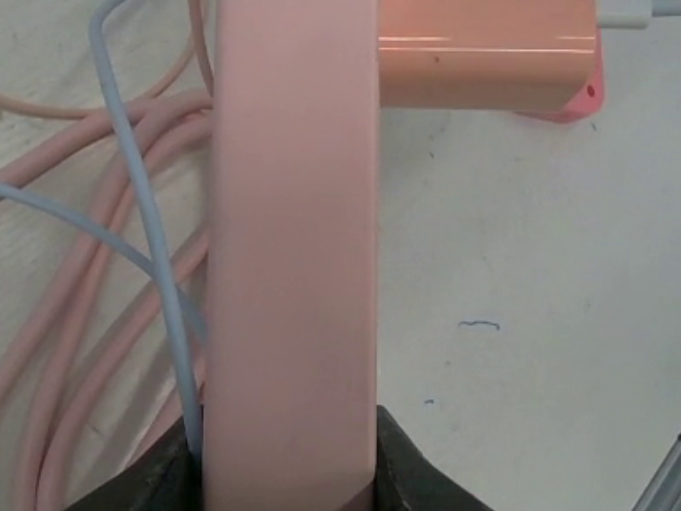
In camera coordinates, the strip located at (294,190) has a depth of 4 inches.
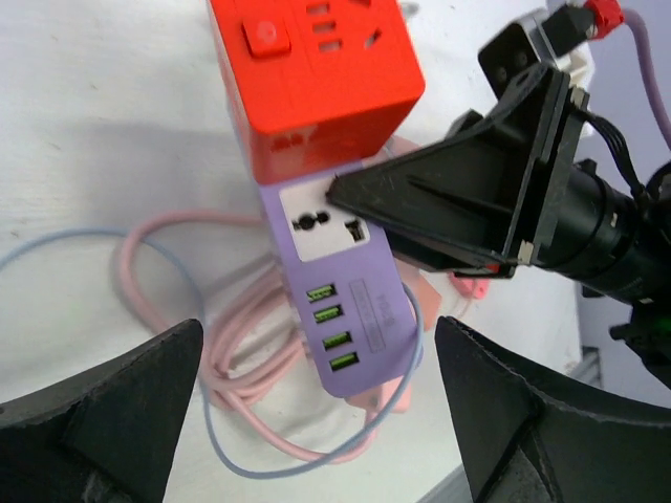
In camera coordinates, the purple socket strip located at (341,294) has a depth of 7 inches.
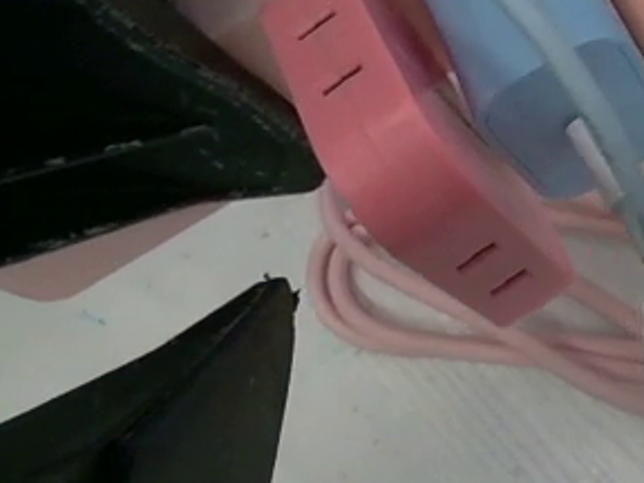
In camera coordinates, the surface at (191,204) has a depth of 7 inches.
